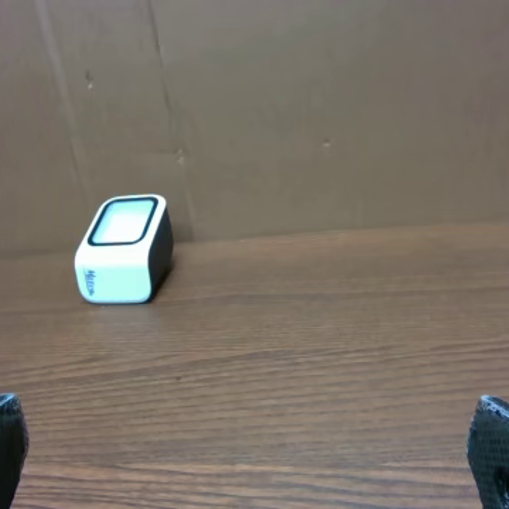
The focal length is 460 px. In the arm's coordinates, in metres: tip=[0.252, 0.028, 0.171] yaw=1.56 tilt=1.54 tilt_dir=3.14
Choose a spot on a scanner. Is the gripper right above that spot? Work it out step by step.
Scanner: at (123, 248)
Going straight down, the gripper lands: below the picture
Offset right in the picture ~ -0.155 m
Offset up in the picture ~ 0.384 m
Picture right, in the arm's axes = (cos(yaw), sin(yaw)) = (cos(1.56), sin(1.56)) = (0.011, 1.000)
Picture up, in the arm's axes = (-sin(yaw), cos(yaw)) = (-1.000, 0.011)
Move = offset right * picture right + offset up * picture up = -0.155 * (0.011, 1.000) + 0.384 * (-1.000, 0.011) = (-0.386, -0.151) m
New position = tip + move = (0.252, 0.028) + (-0.386, -0.151) = (-0.134, -0.123) m
Distance to move = sqrt((-0.386)**2 + (-0.151)**2) = 0.414 m
Lined up (within 0.02 m)? 0.414 >= 0.02, so no
